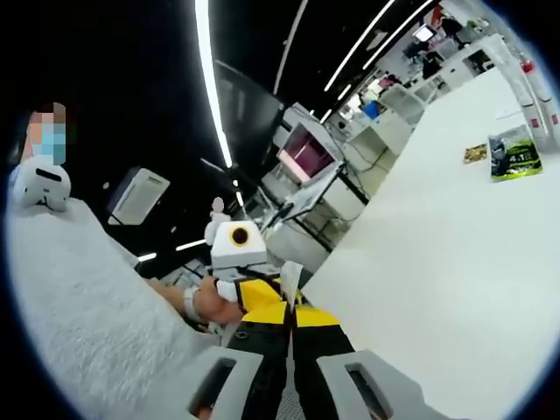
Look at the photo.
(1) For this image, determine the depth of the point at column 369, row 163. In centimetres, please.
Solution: 330.3
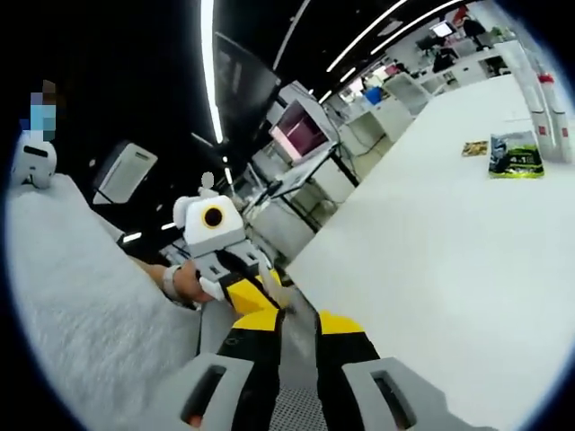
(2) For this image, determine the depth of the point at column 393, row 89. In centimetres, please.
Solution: 136.8
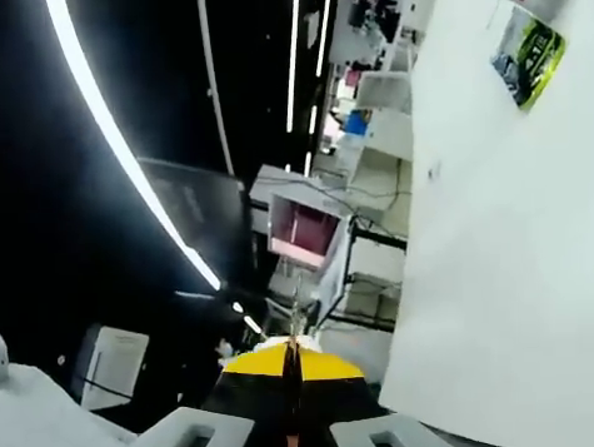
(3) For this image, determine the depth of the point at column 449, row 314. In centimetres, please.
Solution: 29.3
